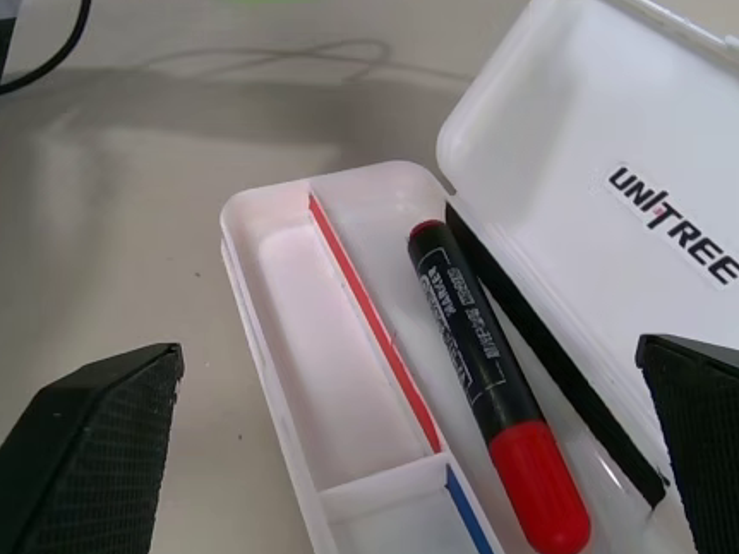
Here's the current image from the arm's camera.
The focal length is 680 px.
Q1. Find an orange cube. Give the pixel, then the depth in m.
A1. This image doesn't seem to have an orange cube in it.

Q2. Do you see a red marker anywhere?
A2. yes

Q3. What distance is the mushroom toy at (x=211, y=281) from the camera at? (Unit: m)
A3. I'd need a view that shows the mushroom toy, and this one doesn't.

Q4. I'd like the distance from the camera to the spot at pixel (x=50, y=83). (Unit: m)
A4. 0.374 m

